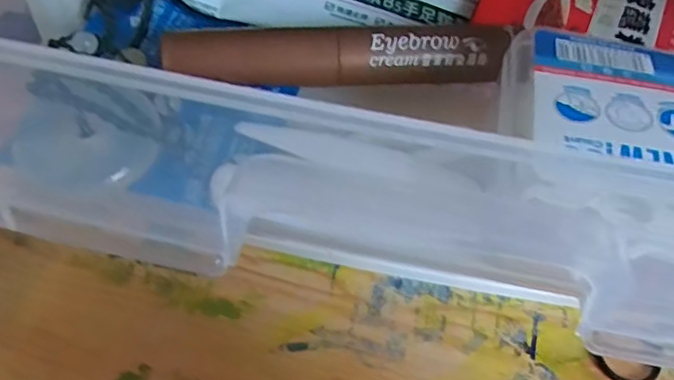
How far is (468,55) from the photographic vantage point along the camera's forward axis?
142 millimetres

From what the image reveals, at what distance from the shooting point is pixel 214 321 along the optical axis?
191 mm

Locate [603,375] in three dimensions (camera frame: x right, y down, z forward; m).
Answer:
(0.085, 0.059, 0.186)

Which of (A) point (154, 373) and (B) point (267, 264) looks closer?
(A) point (154, 373)

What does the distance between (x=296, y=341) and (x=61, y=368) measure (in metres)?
0.073

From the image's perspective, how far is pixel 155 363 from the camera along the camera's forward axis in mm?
182

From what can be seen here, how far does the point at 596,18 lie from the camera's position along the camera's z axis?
158 mm

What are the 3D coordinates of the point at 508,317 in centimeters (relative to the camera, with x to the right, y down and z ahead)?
(5.7, 4.2, 19.5)

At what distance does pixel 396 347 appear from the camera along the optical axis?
0.188 m

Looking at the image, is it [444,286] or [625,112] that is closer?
[625,112]

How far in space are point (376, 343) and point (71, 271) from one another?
0.350 feet

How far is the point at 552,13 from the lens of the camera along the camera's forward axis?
0.521 ft

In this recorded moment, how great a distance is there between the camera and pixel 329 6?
0.525 feet

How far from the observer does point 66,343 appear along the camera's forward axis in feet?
0.617

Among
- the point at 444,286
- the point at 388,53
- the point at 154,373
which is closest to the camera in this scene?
the point at 388,53

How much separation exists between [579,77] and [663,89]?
16mm

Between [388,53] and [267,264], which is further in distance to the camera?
[267,264]

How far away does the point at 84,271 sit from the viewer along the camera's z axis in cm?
20.3

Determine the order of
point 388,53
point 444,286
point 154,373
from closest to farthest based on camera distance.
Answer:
point 388,53 → point 154,373 → point 444,286

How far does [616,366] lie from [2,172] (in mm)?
182

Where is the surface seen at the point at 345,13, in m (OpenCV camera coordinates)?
(0.002, -0.048, 0.160)

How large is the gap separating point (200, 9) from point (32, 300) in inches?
4.47
